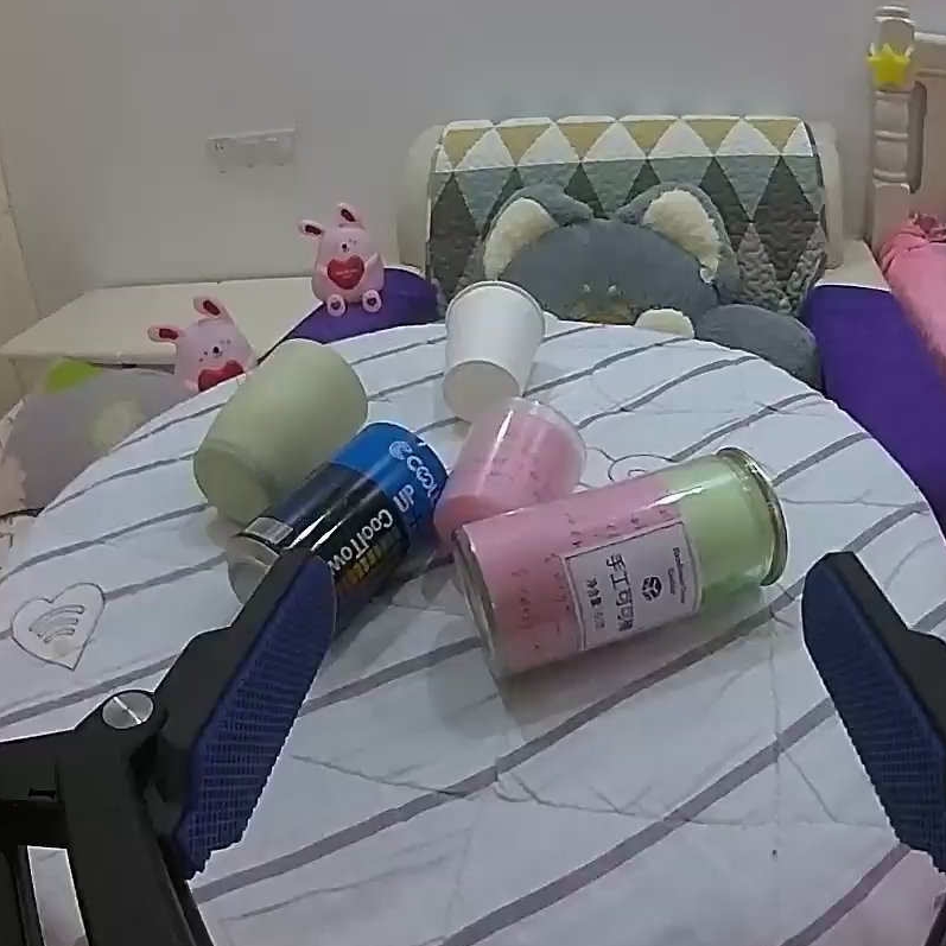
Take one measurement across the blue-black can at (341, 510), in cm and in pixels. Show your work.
Physical size: about 5.9 cm
Opposite edges: (310, 477), (397, 570)
Size in the image = sqrt((397 - 310)^2 + (570 - 477)^2) = 127 px
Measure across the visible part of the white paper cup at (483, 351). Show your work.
Physical size: about 6.0 cm
Opposite edges: (445, 350), (535, 353)
Size in the image = sqrt((535 - 445)^2 + (353 - 350)^2) = 90 px
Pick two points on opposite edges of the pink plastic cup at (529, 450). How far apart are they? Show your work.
Physical size: about 7.0 cm
Opposite edges: (449, 479), (580, 433)
Size in the image = sqrt((580 - 449)^2 + (479 - 433)^2) = 139 px
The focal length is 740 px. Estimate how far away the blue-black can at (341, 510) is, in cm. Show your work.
Distance from the camera = focal length * physical size / size in the image = 740 * 5.9 / 127 = 34.4 cm
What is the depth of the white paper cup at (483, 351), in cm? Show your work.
Distance from the camera = focal length * physical size / size in the image = 740 * 6.0 / 90 = 49.3 cm
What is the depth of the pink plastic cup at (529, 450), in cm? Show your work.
Distance from the camera = focal length * physical size / size in the image = 740 * 7.0 / 139 = 37.3 cm
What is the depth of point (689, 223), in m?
1.058
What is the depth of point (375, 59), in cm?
130.8
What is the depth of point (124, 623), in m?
0.312
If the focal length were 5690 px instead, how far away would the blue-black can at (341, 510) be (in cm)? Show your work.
Distance from the camera = focal length * physical size / size in the image = 5690 * 5.9 / 127 = 264.3 cm
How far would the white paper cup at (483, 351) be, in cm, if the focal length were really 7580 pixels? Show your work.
Distance from the camera = focal length * physical size / size in the image = 7580 * 6.0 / 90 = 505.3 cm
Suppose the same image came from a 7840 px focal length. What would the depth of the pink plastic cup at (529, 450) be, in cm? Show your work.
Distance from the camera = focal length * physical size / size in the image = 7840 * 7.0 / 139 = 394.8 cm
